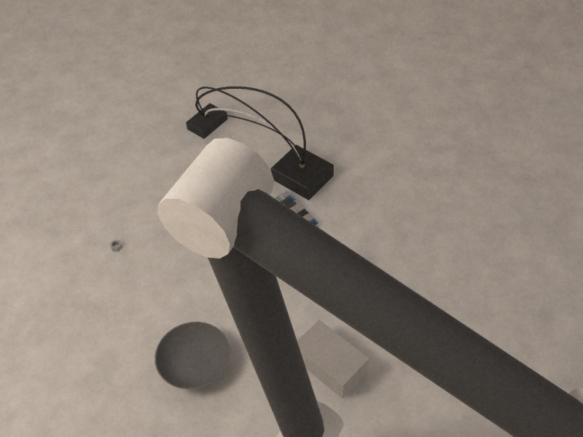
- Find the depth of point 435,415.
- 148 cm.
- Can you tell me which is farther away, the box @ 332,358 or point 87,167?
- Point 87,167.
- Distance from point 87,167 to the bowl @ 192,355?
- 66 cm.
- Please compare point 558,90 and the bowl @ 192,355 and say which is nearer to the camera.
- The bowl @ 192,355.
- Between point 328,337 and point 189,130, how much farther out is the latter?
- 49 cm.
